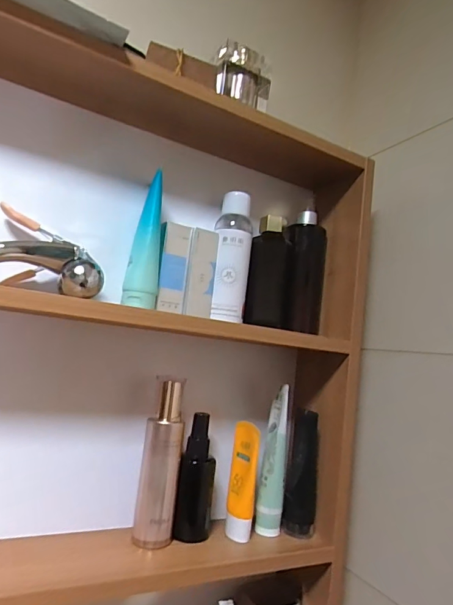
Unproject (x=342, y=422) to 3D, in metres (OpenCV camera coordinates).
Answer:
(0.142, 0.146, 0.512)

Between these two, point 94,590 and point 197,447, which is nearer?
point 94,590

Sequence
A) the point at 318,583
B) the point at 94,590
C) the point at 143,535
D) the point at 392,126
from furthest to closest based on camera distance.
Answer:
the point at 392,126 > the point at 318,583 > the point at 143,535 > the point at 94,590

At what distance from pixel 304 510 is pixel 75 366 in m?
0.332

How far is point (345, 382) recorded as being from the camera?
1.713ft

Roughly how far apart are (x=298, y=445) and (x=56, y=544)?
29.5cm

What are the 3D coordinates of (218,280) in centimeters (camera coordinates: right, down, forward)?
(-1.0, -2.7, 51.1)

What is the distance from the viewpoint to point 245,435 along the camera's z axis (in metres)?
0.511

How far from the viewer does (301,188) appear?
608 millimetres

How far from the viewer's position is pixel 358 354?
525 mm

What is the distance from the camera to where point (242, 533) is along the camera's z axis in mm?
481

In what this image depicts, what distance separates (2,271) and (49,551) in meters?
0.281

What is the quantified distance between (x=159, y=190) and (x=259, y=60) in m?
0.201

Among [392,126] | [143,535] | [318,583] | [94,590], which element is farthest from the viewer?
[392,126]

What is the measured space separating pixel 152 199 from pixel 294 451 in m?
0.358

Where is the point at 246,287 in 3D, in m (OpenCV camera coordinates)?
(0.025, -0.019, 0.528)

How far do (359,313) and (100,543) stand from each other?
1.290 ft

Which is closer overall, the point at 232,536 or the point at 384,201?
the point at 232,536

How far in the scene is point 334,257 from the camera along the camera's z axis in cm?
57.6

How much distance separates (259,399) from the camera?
60.1 centimetres

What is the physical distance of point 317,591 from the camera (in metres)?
0.507

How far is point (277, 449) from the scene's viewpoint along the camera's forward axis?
514 mm

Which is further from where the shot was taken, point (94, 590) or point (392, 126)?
point (392, 126)
